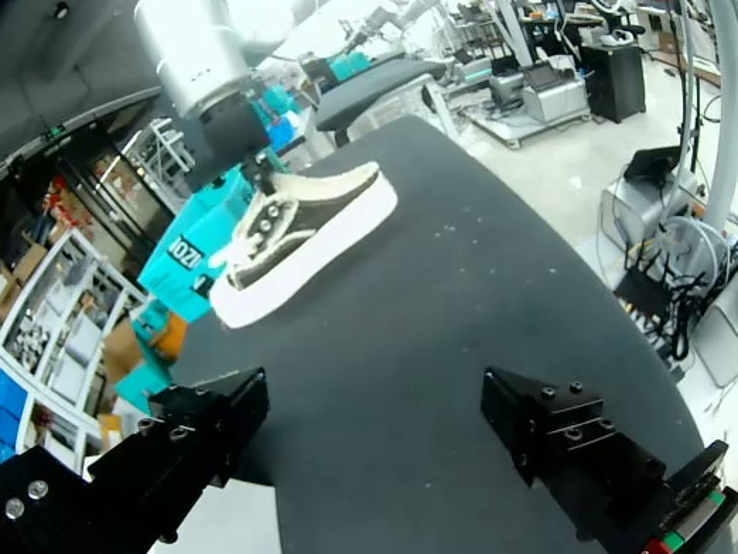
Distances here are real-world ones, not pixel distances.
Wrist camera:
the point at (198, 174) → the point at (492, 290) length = 338 mm
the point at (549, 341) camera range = 222 mm
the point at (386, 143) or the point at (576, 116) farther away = The point at (576, 116)
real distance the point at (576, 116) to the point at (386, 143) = 1757 mm
